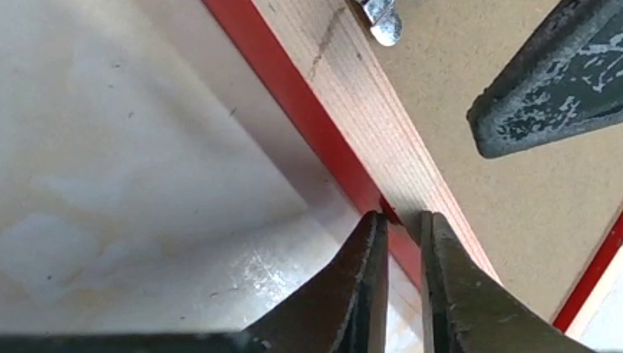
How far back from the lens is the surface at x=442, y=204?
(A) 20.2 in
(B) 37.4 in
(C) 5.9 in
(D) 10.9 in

(C) 5.9 in

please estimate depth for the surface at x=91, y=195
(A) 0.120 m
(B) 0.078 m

(A) 0.120 m

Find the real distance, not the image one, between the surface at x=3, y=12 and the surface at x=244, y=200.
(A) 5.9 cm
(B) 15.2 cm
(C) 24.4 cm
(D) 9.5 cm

(A) 5.9 cm

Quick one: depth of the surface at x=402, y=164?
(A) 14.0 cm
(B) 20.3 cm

(A) 14.0 cm

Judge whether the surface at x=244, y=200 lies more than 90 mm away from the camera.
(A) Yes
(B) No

(A) Yes

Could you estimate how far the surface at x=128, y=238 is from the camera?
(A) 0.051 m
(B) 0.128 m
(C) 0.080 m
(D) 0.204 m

(B) 0.128 m

